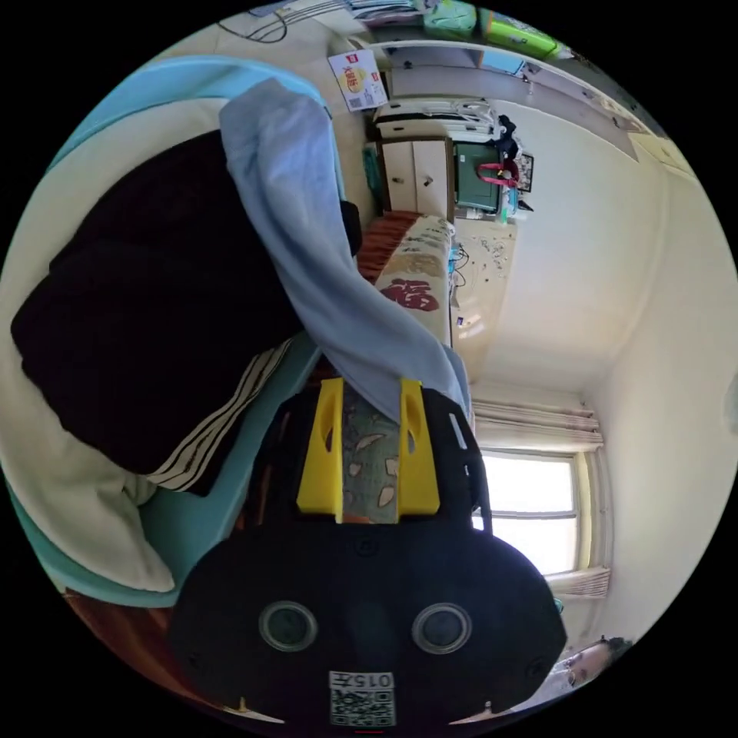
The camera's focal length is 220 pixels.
* **depth to point x=542, y=421:** 2.2 m.
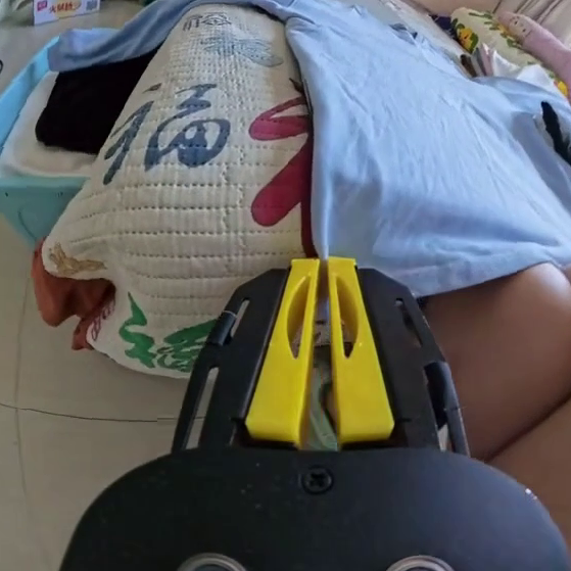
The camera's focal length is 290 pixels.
* **depth to point x=416, y=244:** 0.2 m.
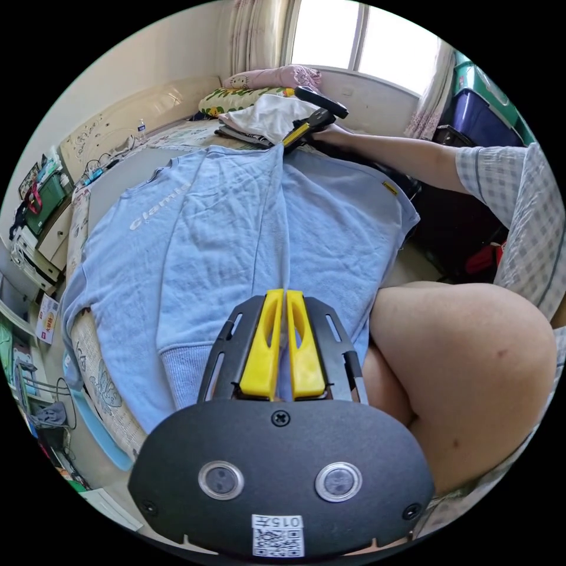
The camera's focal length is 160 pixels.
* **depth to point x=352, y=314:** 0.2 m.
